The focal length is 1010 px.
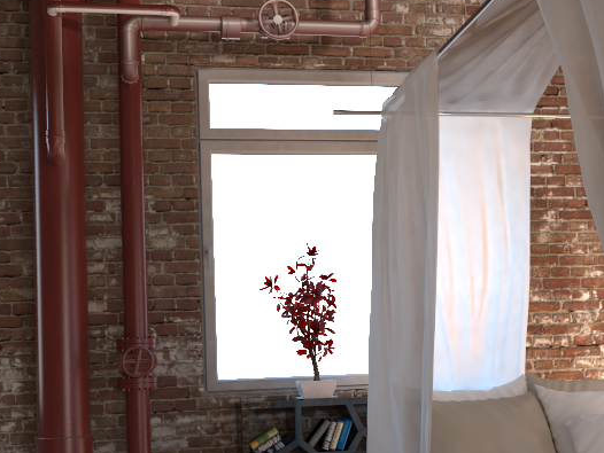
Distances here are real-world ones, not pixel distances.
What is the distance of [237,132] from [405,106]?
6.21ft

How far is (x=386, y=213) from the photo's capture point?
13.5ft

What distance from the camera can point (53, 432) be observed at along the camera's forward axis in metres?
4.90

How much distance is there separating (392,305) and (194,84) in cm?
212

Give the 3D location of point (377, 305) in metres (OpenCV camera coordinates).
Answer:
(0.31, 0.33, 4.17)

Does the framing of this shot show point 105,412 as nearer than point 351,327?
Yes

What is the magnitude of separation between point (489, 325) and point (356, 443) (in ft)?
4.00

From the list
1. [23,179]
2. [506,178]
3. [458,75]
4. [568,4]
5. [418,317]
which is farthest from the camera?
[23,179]

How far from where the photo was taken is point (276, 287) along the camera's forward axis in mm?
5488

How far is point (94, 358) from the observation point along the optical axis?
5286mm

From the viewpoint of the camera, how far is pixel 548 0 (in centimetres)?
268

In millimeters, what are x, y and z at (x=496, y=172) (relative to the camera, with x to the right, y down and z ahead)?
(852, -235, 4440)

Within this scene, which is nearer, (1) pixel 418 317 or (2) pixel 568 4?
(2) pixel 568 4

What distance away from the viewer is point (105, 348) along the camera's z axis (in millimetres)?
5302

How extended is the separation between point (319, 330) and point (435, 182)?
183 centimetres

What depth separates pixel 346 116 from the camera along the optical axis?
5.81 meters

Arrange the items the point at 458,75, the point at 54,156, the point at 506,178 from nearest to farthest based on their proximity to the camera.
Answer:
the point at 458,75
the point at 506,178
the point at 54,156

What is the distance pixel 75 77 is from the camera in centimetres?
521

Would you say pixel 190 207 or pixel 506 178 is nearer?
pixel 506 178

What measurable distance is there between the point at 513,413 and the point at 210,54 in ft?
8.83

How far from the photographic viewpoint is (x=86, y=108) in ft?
17.9

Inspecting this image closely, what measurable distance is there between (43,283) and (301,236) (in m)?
1.44

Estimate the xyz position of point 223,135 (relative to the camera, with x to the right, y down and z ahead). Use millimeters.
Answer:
(-432, -493, 5646)
